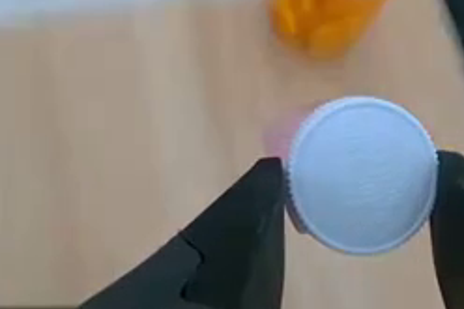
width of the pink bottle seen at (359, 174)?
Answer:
Roughly 2.5 cm
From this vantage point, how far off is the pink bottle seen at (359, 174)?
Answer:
Roughly 9.9 cm
